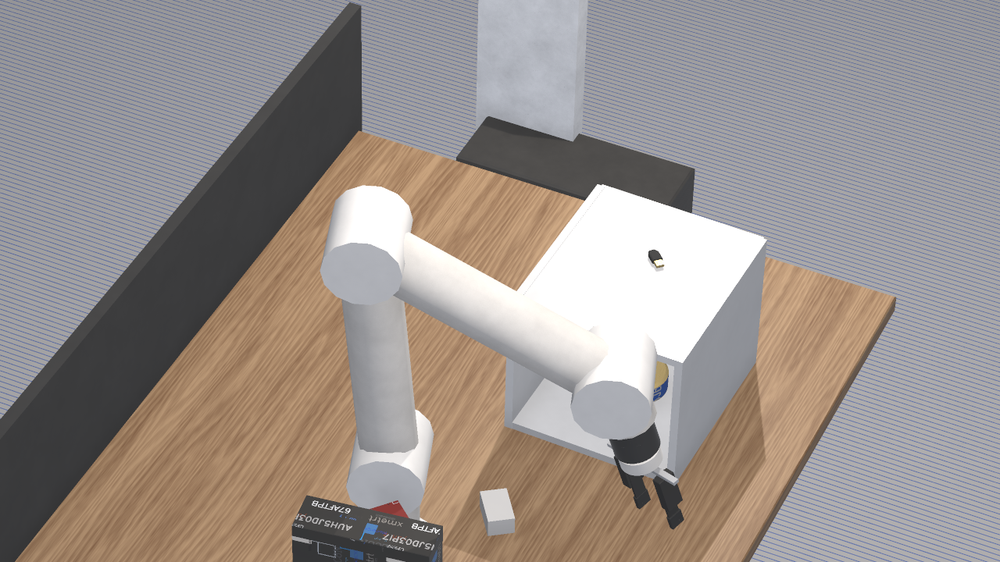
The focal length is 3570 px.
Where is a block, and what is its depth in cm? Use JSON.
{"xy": [497, 512], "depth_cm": 496.7}
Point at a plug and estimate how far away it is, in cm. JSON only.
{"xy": [655, 258], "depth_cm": 504.9}
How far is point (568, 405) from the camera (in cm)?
515.8
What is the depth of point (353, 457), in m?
4.770
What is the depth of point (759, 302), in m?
5.168
